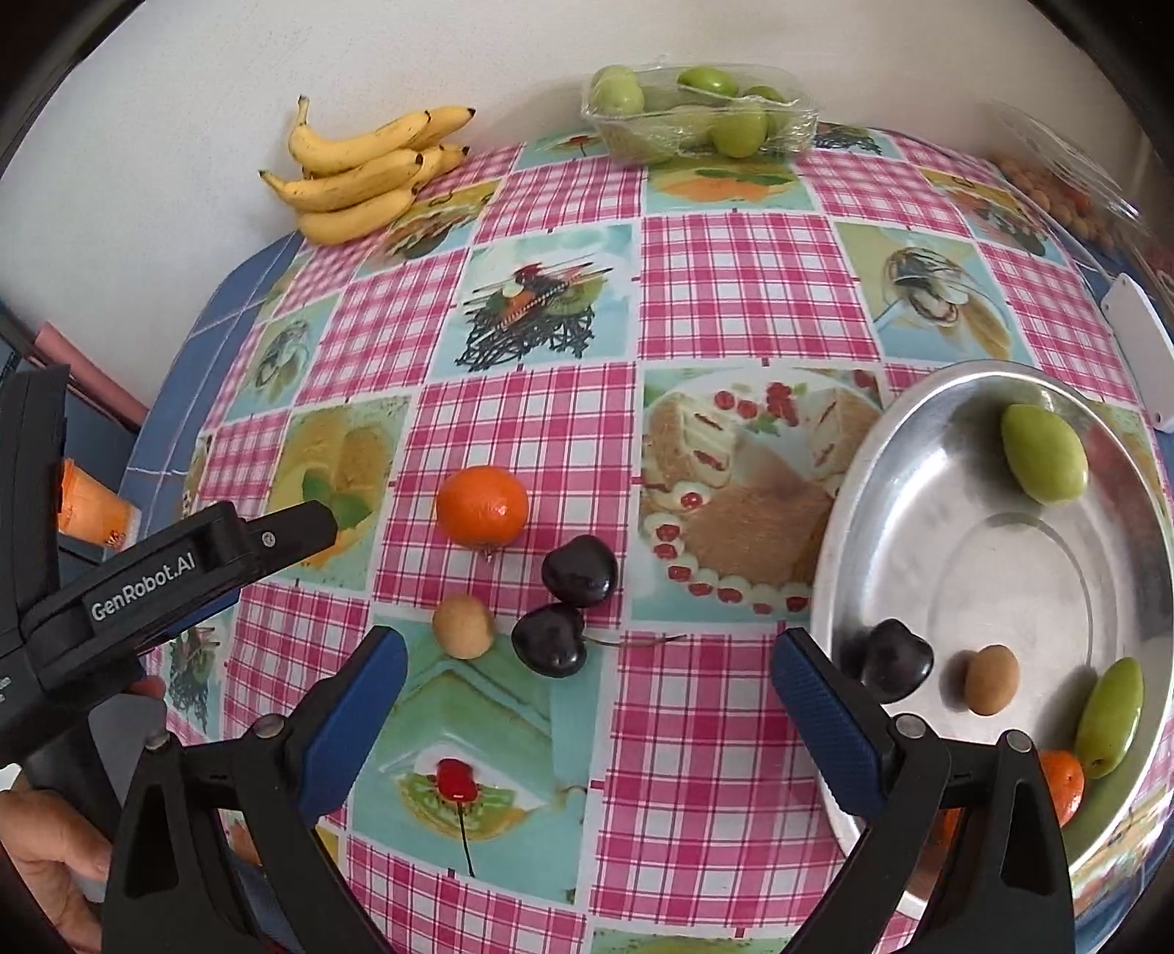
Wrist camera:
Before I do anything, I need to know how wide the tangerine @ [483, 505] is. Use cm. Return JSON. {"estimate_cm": 3.6}
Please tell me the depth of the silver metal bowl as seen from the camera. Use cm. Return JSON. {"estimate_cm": 14.2}
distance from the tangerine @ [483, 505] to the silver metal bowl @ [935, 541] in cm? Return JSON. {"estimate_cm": 18.2}
